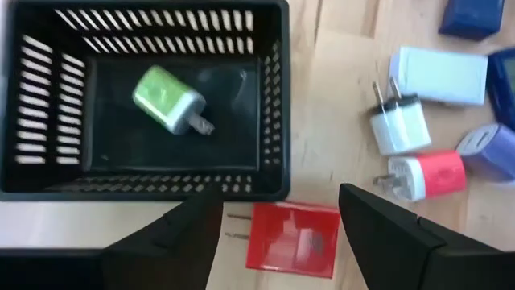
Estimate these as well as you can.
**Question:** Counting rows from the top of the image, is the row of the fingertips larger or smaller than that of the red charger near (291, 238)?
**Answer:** smaller

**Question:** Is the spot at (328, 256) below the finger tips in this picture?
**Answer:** yes

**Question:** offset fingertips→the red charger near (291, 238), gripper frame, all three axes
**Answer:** right 0.9 cm / down 5.2 cm / forward 3.4 cm

